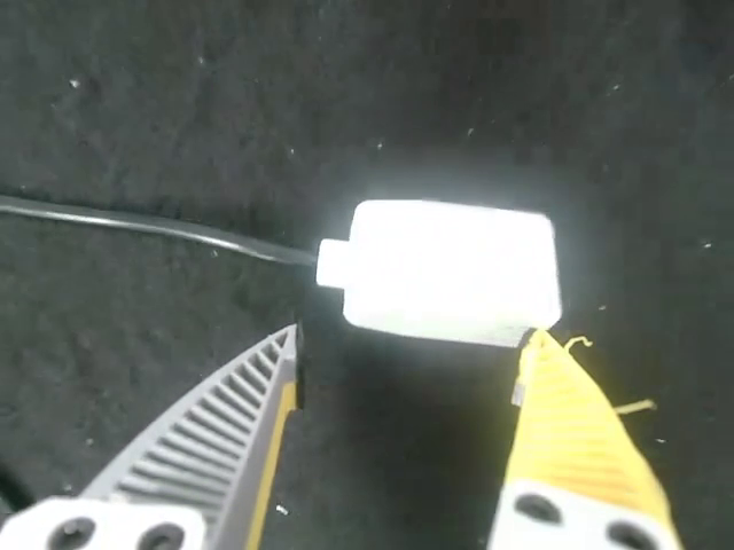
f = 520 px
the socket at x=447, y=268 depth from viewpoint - 12.9 centimeters.
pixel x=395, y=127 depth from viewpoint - 15.8 centimeters.
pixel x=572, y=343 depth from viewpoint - 15.3 centimeters.
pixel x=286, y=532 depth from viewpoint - 14.9 centimeters.
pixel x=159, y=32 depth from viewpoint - 15.9 centimeters.
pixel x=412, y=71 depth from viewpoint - 15.9 centimeters.
